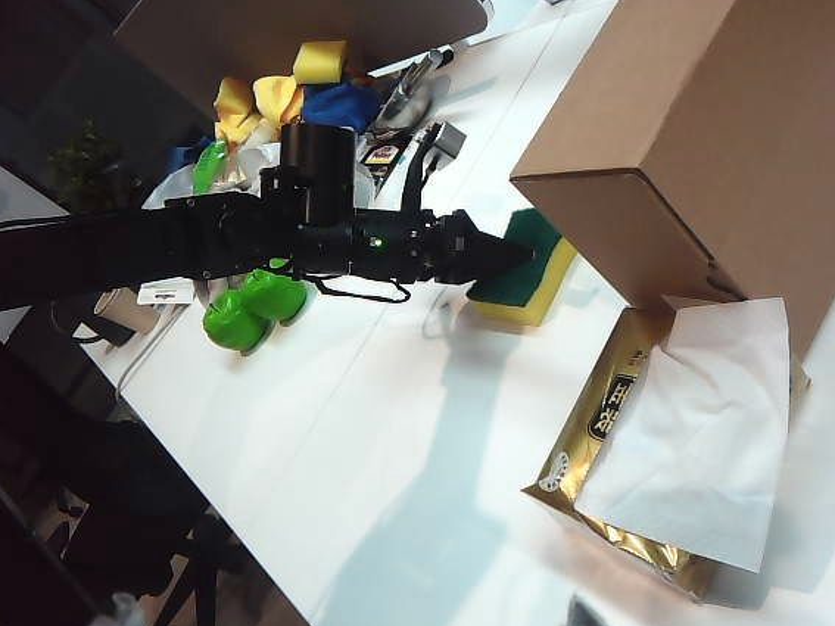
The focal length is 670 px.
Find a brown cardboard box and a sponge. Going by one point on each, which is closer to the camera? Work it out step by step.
Brown cardboard box: at (704, 158), depth: about 30.3 cm
Sponge: at (318, 64), depth: about 106.8 cm
Compare the depths: 30.3 < 106.8
Closer: brown cardboard box
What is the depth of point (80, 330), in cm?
154.9
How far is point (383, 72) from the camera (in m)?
1.148
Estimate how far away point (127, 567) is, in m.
1.789
